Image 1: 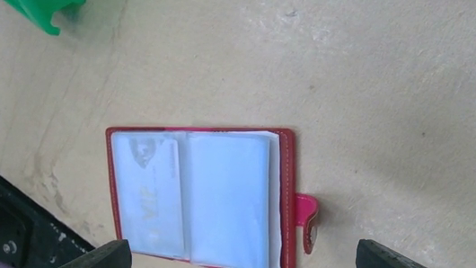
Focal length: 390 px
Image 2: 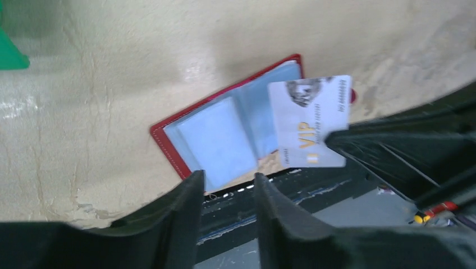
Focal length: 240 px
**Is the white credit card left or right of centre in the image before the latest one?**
Left.

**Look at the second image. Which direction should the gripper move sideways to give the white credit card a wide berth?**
Left.

